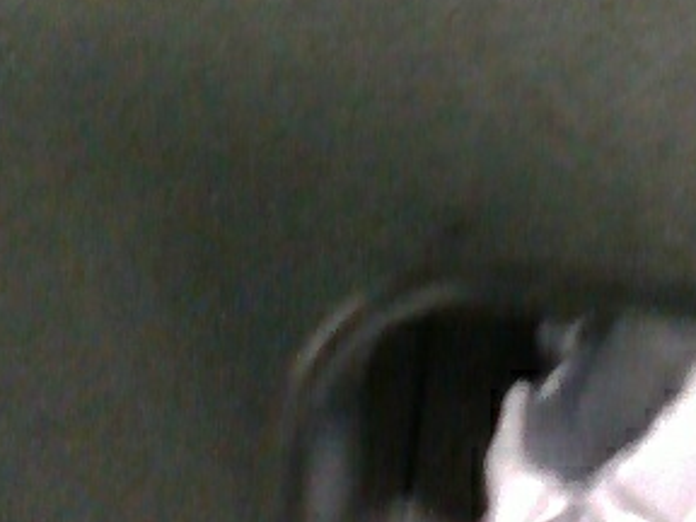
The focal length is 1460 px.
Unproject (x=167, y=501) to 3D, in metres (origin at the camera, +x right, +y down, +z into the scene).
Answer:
(-0.025, 0.033, 0.210)

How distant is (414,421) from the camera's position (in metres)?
0.20

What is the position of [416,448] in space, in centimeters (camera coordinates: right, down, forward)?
(0.9, 2.6, 20.3)

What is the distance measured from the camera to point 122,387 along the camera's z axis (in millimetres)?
209

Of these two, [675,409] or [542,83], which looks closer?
[675,409]

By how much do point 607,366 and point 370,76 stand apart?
0.07 m

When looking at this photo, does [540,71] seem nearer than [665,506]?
No

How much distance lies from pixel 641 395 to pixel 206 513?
0.285 ft

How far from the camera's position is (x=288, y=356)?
20.7 centimetres

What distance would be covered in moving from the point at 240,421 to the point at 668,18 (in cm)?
8.2

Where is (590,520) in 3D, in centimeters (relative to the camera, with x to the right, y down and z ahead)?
(2.7, 2.9, 16.3)

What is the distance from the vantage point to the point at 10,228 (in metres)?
0.21

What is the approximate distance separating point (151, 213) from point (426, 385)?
4.5 centimetres

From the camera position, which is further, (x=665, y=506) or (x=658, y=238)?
(x=658, y=238)

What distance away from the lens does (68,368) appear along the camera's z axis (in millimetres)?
210

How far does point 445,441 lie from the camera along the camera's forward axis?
202 millimetres

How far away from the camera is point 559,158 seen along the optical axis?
0.659 ft

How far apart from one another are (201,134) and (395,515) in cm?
5.9

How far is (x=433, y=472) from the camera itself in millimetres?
203

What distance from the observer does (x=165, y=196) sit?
20.7cm

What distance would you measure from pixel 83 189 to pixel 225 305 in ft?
0.08
